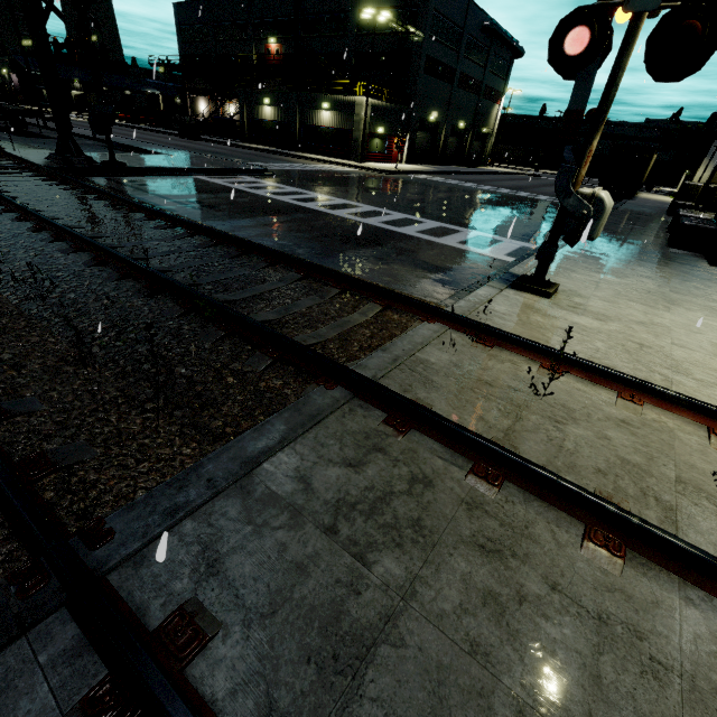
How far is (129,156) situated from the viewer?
17750mm

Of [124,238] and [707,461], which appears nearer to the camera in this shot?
[707,461]

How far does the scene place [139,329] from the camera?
4.16 m

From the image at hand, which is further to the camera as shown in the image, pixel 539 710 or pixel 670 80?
pixel 670 80

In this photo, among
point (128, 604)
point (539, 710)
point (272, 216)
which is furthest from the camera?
point (272, 216)

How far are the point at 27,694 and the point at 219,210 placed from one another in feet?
37.2

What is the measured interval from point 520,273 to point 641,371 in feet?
11.5

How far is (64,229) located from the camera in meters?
6.34

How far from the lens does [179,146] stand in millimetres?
29938

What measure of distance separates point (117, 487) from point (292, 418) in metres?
1.27

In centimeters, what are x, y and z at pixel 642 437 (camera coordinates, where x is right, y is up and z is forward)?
(261, -73, 330)

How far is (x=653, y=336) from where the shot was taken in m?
5.36

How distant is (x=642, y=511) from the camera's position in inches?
102

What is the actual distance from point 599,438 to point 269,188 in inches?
620

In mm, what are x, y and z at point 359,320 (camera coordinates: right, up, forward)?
(8, 510, 4867)

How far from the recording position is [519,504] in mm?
2518

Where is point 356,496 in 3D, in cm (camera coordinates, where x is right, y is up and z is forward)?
(-1, -94, 243)

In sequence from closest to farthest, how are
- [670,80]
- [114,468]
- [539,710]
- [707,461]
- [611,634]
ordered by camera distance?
1. [539,710]
2. [611,634]
3. [114,468]
4. [707,461]
5. [670,80]

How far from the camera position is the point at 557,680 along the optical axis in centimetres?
169

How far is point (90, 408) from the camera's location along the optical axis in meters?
3.03

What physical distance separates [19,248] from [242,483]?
6594mm

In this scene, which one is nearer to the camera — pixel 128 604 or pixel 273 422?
pixel 128 604

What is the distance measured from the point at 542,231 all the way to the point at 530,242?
272 cm
